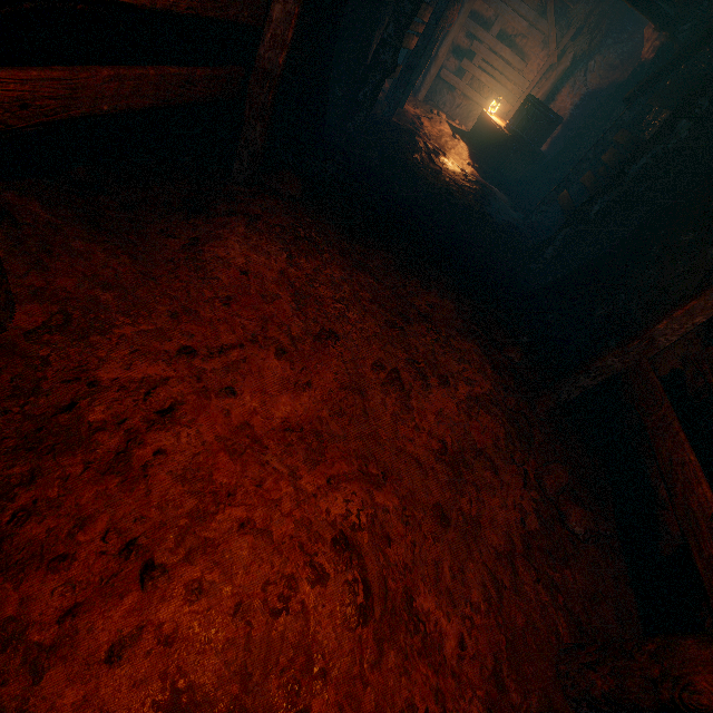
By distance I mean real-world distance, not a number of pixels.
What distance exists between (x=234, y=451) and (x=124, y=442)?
0.56 metres

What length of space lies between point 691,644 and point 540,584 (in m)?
0.91

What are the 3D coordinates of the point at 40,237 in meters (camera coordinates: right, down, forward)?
(-1.99, -0.75, 2.24)

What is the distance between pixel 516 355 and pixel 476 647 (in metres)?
2.85

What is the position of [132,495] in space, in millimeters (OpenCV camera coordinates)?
(-1077, 665, 1710)

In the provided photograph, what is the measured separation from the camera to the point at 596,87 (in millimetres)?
11289

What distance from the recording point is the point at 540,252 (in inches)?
255

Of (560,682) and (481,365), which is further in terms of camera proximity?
(481,365)

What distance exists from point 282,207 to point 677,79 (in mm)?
7482

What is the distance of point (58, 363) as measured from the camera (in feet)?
6.58

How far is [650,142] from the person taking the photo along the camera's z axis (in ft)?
16.9

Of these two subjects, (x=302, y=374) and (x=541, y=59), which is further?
(x=541, y=59)

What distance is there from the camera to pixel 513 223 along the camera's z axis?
8.07 m

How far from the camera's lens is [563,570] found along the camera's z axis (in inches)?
111

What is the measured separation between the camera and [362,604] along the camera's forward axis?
1.85 metres

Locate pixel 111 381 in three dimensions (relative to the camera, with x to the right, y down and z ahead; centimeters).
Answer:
(-141, 14, 206)

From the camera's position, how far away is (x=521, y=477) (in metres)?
3.22

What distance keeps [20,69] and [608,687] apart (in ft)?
14.3

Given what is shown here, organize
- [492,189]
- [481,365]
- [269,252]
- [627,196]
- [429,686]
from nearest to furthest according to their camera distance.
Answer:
1. [429,686]
2. [269,252]
3. [481,365]
4. [627,196]
5. [492,189]

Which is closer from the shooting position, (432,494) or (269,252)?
(432,494)

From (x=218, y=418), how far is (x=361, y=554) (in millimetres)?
1173

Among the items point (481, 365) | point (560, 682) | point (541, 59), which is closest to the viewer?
point (560, 682)

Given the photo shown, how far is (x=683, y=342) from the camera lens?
12.2 ft
